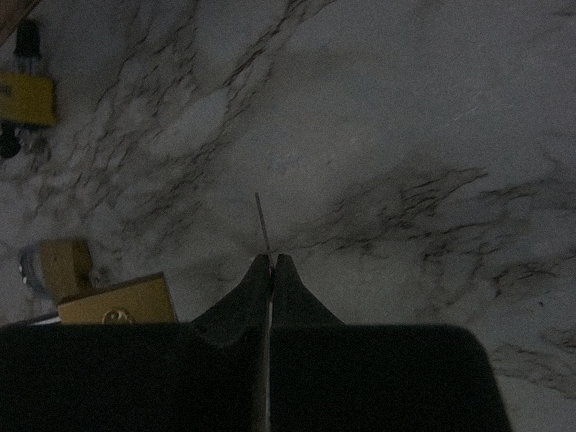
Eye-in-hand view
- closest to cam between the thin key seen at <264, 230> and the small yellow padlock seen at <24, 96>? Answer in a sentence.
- Of the two, the thin key seen at <264, 230> and the small yellow padlock seen at <24, 96>, the one nearest the camera is the thin key.
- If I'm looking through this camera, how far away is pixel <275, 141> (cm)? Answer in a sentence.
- The image puts pixel <275, 141> at a depth of 20 cm.
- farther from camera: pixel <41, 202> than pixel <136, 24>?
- Yes
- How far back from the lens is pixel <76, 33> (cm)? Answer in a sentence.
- The distance between the lens and pixel <76, 33> is 26 cm.
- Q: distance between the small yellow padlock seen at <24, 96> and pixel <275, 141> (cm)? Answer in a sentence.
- The estimated distance from pixel <275, 141> to the small yellow padlock seen at <24, 96> is 20 cm.
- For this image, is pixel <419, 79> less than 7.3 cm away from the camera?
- No
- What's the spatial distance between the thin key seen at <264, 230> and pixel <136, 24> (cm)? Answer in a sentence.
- distance from the thin key seen at <264, 230> to pixel <136, 24> is roughly 16 cm
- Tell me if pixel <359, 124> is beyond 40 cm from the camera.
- No
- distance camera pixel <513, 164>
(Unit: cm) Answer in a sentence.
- The distance from the camera to pixel <513, 164> comes out to 15 cm.
